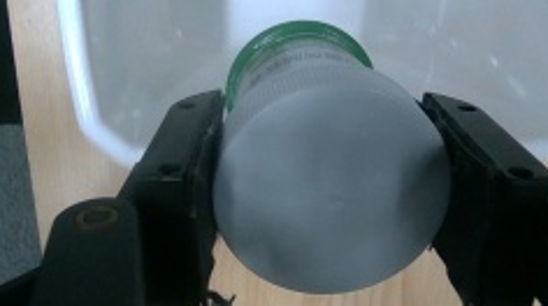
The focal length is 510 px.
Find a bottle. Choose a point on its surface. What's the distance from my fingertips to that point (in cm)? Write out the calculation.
Where the fingertips would meet: at (310, 140), depth ≈ 11.2 cm
Bottle: at (330, 179), depth ≈ 8.3 cm
Forward = object depth - fingertip depth = 8.3 - 11.2 = -2.9 cm
Right of the fingertips ≈ 0.1 cm
Down from the fingertips ≈ 0.5 cm
Distance = √(forward² + right² + down²) = √((-2.9)² + 0.1² + 0.5²) = 2.9 cm
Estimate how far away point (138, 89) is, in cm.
28.7
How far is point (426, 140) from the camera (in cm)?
8.2
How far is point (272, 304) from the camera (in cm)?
35.0
